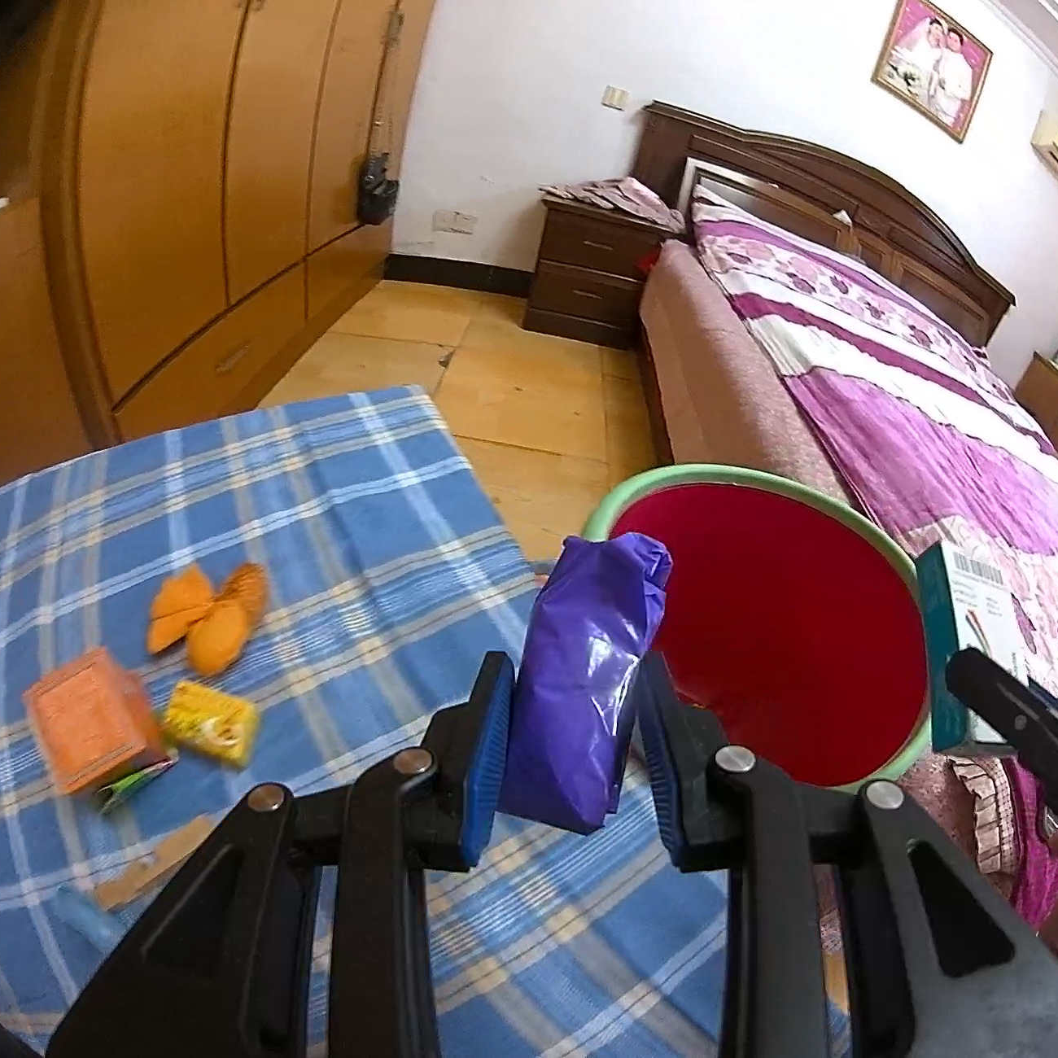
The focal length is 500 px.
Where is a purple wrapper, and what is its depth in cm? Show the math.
Pixel: (588, 676)
Edge pixels: (520, 663), (631, 689)
Span in the image = sqrt((631 - 520)**2 + (689 - 663)**2) = 114 px
Actual span ~ 2.6 cm
Distance from the camera = focal length * actual span / span in the image = 500 * 2.6 / 114 = 11.4 cm
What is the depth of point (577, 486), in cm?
122.3
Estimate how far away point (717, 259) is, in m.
1.368
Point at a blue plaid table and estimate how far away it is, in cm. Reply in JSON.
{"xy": [343, 505], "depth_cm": 27.3}
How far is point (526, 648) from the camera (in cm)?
11.7
